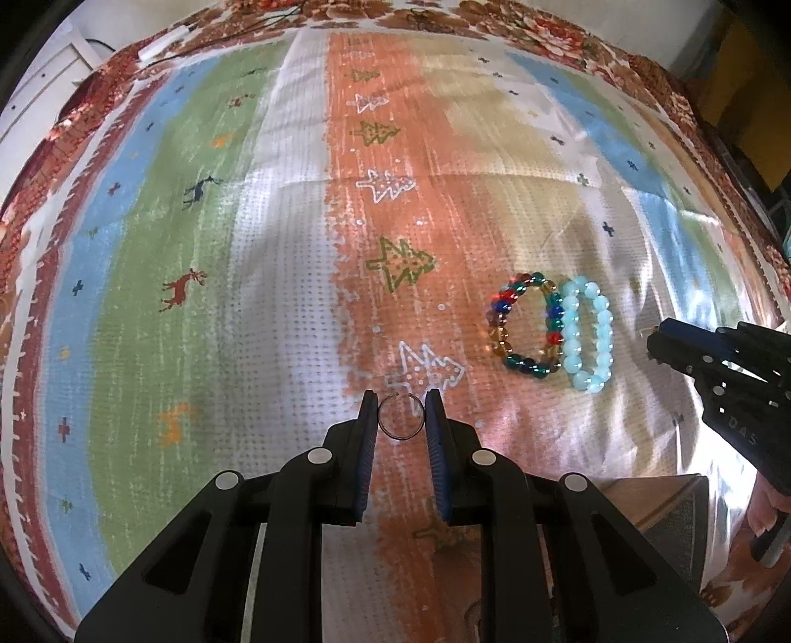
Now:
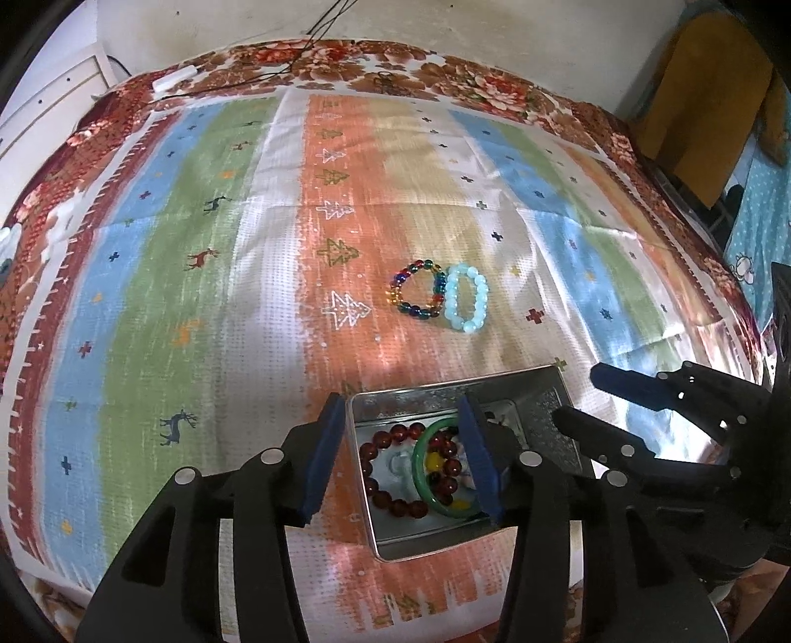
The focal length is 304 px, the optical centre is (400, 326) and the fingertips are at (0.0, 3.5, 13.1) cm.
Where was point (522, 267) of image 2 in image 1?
[640, 278]
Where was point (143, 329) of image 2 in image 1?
[119, 411]
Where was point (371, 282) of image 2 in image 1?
[461, 318]
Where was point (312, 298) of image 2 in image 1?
[368, 357]
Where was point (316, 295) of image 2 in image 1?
[374, 350]
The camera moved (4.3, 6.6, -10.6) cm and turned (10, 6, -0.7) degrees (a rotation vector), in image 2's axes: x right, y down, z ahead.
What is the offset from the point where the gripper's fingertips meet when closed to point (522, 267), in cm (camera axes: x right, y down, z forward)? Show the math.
In image 1: (640, 278)
Lens distortion: too large to triangulate
Depth ≈ 32.8 cm
Right of the camera ≈ 14.1 cm
Down from the camera ≈ -6.9 cm
From the fingertips = (right, down, depth) - fingertips = (14.1, -6.9, 32.8) - (0.0, 3.5, 13.1) = (14.1, -10.4, 19.7) cm
Between the fingers? no
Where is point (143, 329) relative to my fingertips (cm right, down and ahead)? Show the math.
In image 1: (119, 411)
Lens distortion: too large to triangulate
Depth ≈ 19.7 cm
Right of the camera ≈ -22.8 cm
Down from the camera ≈ 0.2 cm
From the fingertips = (right, down, depth) - fingertips = (-22.8, 0.2, 19.7) - (0.0, 3.5, 13.1) = (-22.8, -3.3, 6.6) cm
Between the fingers? no
